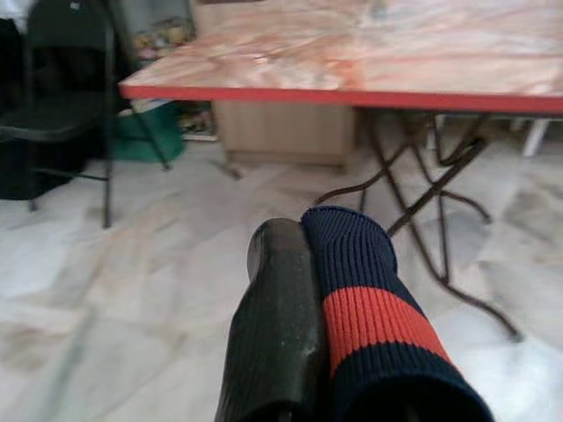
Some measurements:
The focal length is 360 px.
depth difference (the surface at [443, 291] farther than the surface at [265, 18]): 23.8 centimetres
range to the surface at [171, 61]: 57.7 centimetres
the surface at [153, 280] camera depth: 110.6 centimetres
